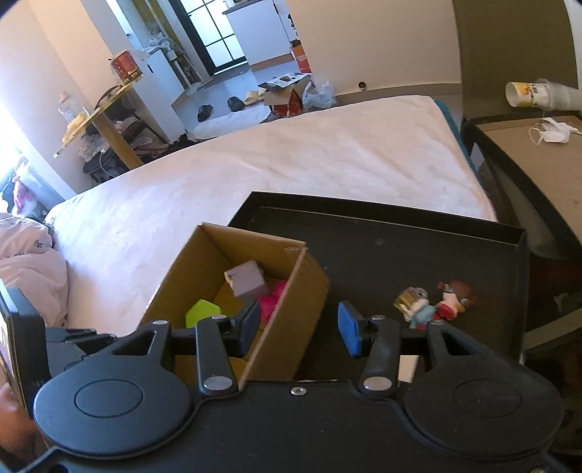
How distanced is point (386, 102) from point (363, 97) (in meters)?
1.012

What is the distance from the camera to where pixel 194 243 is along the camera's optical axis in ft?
1.089

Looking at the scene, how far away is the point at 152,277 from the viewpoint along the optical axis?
46.5cm

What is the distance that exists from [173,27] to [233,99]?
188.3cm

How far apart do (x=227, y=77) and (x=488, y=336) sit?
335.0 cm

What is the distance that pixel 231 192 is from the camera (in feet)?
1.769

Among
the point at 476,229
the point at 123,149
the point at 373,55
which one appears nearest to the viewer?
the point at 476,229

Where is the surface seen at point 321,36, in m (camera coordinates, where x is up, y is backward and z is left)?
(1.105, -1.175, -0.121)

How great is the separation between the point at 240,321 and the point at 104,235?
2.547 ft

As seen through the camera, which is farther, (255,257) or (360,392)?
(255,257)

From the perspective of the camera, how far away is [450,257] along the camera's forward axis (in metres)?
0.304

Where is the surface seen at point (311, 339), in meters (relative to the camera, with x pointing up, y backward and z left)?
(-0.119, -0.310, -0.016)

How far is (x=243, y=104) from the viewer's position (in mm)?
1924

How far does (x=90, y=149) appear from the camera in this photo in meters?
1.405

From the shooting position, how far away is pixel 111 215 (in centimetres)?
70.1

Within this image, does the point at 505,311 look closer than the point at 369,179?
Yes

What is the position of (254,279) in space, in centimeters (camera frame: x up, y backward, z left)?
(-4.8, -32.1, 5.3)

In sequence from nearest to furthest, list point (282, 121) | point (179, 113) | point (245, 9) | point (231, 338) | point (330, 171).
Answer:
point (231, 338) → point (330, 171) → point (282, 121) → point (245, 9) → point (179, 113)

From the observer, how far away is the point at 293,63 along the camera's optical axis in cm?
226.2

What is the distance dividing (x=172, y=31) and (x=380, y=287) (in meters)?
3.758

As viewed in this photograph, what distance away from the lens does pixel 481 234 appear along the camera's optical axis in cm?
29.4

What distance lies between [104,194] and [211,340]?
3.479 feet
